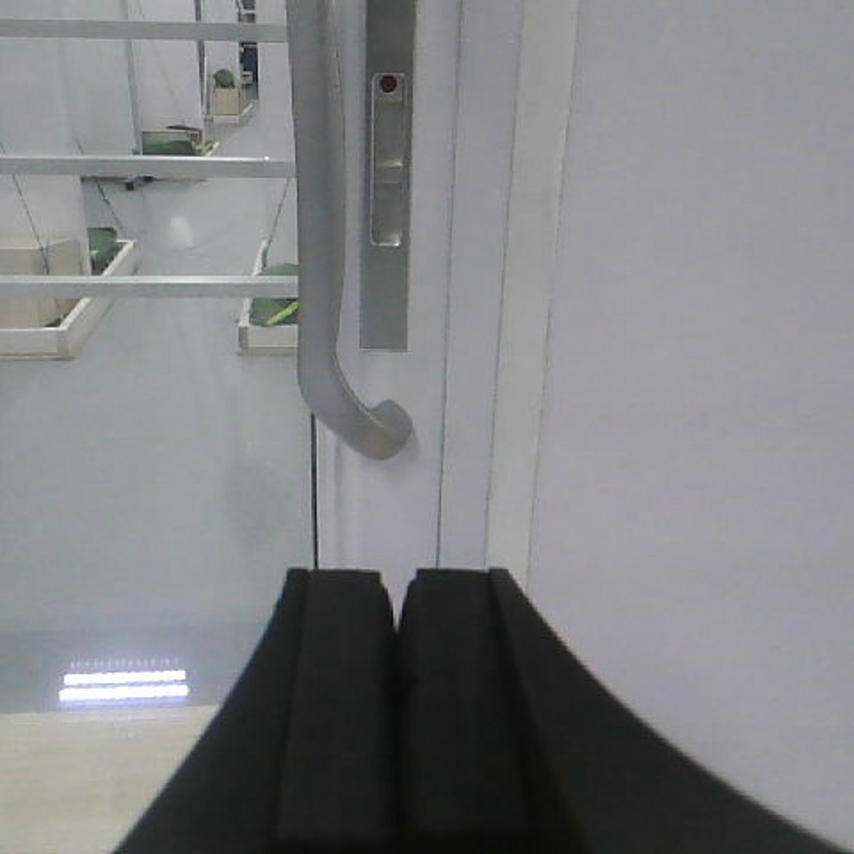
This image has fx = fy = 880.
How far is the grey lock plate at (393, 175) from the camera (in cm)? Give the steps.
Physical span ≈ 2.3 cm
Edges: (367, 175), (409, 176)
Apparent span = √((409 - 367)² + (176 - 175)²) = 42 px
Distance from the camera = focal length × physical span / apparent span = 880 × 2.3 / 42 = 48.2 cm
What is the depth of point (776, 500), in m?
0.587
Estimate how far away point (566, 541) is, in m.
0.581
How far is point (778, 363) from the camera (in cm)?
54.6
